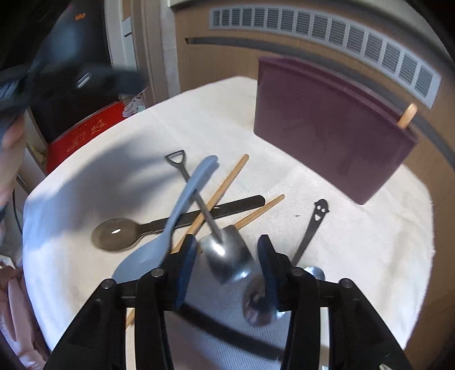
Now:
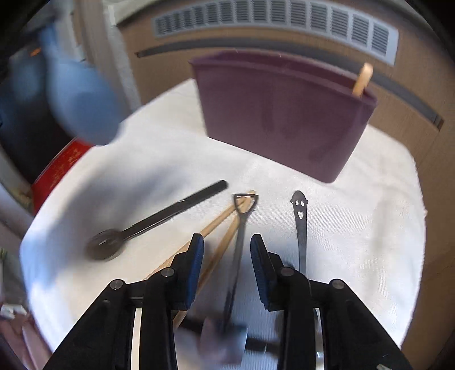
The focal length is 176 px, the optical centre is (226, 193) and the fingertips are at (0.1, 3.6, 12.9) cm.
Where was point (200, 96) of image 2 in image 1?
[258, 93]
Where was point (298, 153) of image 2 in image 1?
[338, 169]
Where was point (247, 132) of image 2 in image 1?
[297, 140]
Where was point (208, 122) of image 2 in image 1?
[258, 120]
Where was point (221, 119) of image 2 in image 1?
[273, 120]
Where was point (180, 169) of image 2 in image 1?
[227, 160]
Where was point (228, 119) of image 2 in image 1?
[282, 123]
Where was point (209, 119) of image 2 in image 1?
[261, 117]
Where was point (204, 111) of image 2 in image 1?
[258, 109]
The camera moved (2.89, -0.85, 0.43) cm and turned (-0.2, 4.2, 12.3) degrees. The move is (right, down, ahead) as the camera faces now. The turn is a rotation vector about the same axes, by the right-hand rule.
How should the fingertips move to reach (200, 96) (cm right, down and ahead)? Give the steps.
In image 1: (258, 93)
Lens distortion: too large to triangulate
Depth by eye: about 16.9 cm
Right of the camera: about -2.8 cm
Down from the camera: about -10.5 cm
Offset = (right, down, depth) - fingertips = (-2.8, -10.5, 16.9) - (0.1, 3.6, 12.9) = (-2.9, -14.1, 4.0) cm
Between the fingers? no
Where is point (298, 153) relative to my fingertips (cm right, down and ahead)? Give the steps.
In image 1: (338, 169)
Lens distortion: too large to triangulate
Depth by eye: about 15.6 cm
Right of the camera: about 6.9 cm
Down from the camera: about -3.8 cm
Offset = (right, down, depth) - fingertips = (6.9, -3.8, 15.6) - (0.1, 3.6, 12.9) = (6.8, -7.4, 2.7) cm
Between the fingers? no
